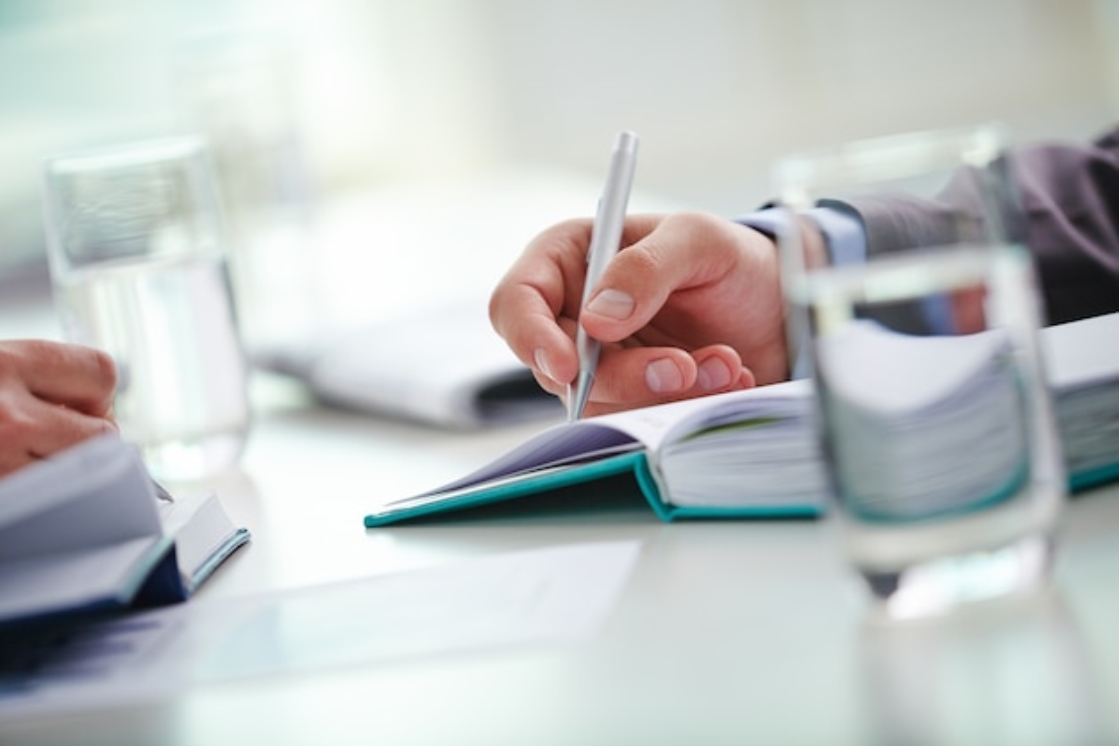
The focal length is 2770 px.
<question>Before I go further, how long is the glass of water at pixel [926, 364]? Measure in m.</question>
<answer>0.147 m</answer>
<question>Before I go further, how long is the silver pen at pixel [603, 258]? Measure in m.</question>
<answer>0.129 m</answer>
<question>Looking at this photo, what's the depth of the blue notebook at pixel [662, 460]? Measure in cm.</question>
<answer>107.3 cm</answer>
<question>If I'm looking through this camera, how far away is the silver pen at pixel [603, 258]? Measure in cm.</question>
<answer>123.0 cm</answer>
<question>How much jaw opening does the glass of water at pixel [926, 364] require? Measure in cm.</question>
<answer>7.1 cm</answer>
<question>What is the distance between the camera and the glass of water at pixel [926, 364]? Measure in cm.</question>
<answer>86.3 cm</answer>
